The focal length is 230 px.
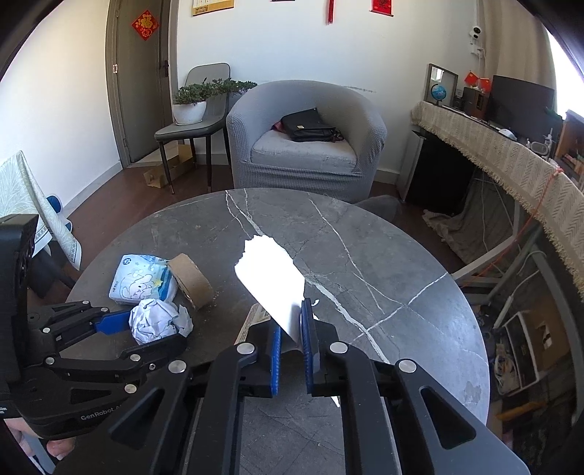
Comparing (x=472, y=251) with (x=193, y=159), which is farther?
(x=193, y=159)

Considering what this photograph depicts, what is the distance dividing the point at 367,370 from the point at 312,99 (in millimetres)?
1439

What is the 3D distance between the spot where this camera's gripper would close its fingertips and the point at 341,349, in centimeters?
5.5

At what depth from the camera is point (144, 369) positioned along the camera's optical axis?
9.7 centimetres

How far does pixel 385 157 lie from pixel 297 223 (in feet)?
4.82

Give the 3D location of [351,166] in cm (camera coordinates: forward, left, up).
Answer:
(93.5, -27.1, 35.8)

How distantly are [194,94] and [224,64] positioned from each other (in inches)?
17.33

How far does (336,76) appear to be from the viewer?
111.6cm

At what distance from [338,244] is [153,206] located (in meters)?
1.37

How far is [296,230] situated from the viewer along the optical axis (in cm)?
27.6

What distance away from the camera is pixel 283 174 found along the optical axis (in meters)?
0.98

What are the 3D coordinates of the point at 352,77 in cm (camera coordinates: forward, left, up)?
(110.0, -39.0, 108.2)

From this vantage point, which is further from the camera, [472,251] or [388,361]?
[472,251]

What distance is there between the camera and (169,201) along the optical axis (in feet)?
4.14

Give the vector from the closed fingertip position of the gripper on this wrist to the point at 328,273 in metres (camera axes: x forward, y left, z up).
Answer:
(0.100, -0.038, 0.009)

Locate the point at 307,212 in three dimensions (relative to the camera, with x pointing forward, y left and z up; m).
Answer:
(0.307, -0.022, 0.047)

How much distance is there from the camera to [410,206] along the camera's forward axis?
1.34 meters

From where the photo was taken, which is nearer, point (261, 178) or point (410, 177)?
point (261, 178)

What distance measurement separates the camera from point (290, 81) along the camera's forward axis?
111.0 centimetres

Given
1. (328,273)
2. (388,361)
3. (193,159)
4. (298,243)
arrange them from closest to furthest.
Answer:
(388,361), (328,273), (298,243), (193,159)

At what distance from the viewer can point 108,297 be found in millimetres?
182

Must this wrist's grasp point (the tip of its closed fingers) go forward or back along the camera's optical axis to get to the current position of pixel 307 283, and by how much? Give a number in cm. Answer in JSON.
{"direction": "forward", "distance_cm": 8.9}

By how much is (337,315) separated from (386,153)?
1562 mm

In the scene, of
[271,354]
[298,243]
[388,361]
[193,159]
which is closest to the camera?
[271,354]

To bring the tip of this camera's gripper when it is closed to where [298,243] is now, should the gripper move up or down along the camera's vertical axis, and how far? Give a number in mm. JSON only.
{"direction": "up", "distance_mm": 40}

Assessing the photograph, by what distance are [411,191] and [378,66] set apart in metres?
0.88

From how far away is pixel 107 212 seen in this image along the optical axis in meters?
1.19
